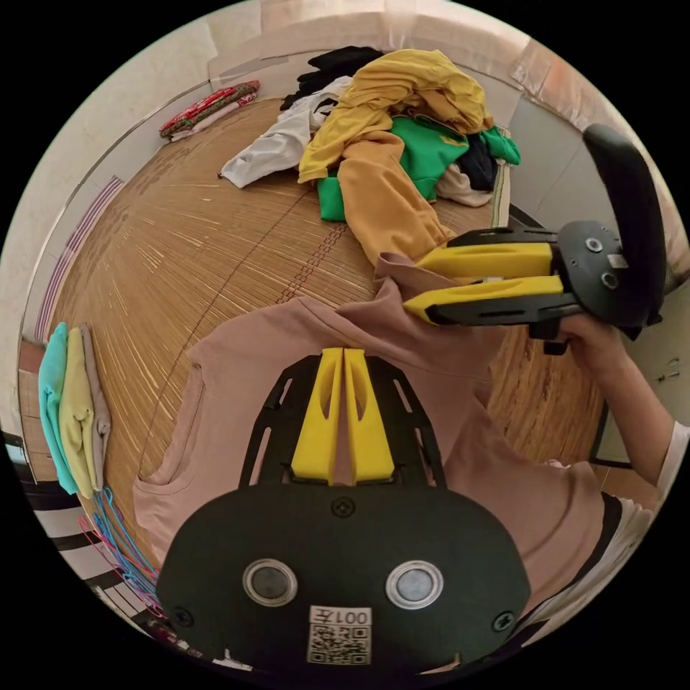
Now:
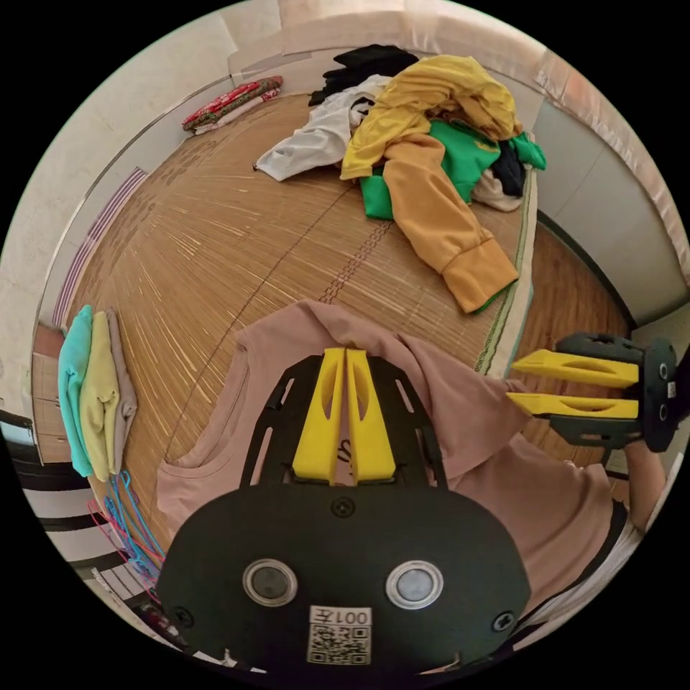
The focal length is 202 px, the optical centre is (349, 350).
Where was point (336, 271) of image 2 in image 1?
[287, 279]
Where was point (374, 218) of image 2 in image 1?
[329, 222]
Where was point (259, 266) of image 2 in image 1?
[215, 277]
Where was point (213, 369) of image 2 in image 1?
[172, 386]
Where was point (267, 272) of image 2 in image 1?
[222, 283]
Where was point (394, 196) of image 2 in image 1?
[346, 197]
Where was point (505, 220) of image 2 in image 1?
[473, 215]
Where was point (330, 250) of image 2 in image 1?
[283, 258]
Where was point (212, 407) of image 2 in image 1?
[173, 424]
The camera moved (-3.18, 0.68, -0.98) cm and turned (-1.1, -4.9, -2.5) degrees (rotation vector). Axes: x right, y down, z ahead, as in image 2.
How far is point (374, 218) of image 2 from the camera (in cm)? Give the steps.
In image 1: (329, 222)
Lens distortion: too large to triangulate
Depth ≈ 23.8 cm
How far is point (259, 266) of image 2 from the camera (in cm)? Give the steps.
In image 1: (215, 277)
Lens distortion: too large to triangulate
Depth ≈ 24.5 cm
